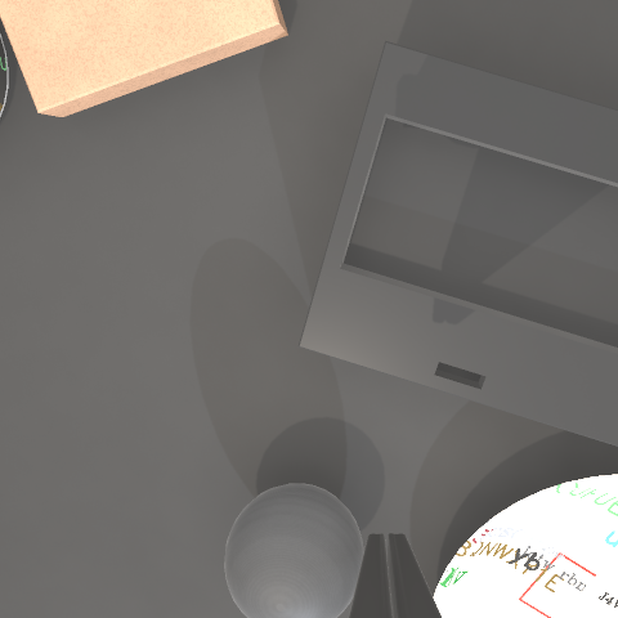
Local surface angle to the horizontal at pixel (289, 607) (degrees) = 8
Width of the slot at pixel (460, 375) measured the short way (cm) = 0.5
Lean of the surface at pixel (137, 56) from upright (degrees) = 90
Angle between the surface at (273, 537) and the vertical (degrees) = 40
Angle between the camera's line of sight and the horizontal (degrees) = 74
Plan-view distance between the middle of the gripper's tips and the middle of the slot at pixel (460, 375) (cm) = 2.9
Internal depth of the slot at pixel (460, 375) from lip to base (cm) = 0.7
